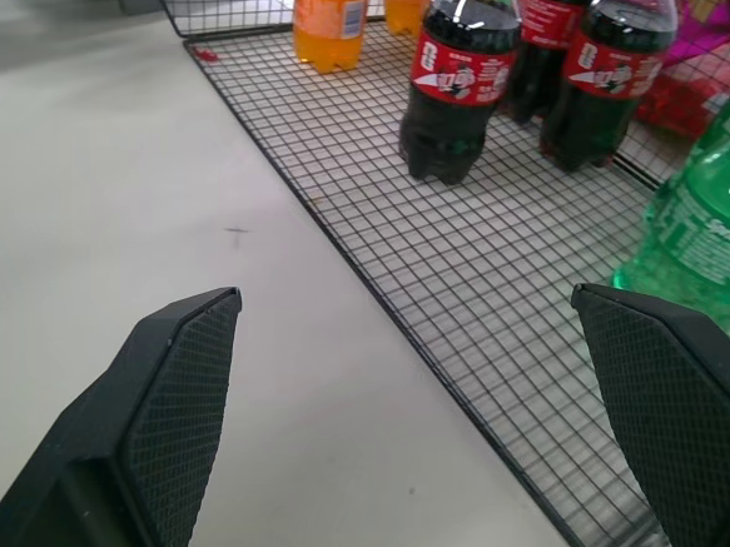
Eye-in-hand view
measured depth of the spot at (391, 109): 16.7 in
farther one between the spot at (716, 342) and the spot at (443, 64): The spot at (443, 64)
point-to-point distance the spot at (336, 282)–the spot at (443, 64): 5.7 in
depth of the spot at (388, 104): 16.8 in
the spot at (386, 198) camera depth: 13.5 in
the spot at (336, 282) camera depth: 11.3 in
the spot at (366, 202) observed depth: 13.3 in
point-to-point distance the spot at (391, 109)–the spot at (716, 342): 15.2 in
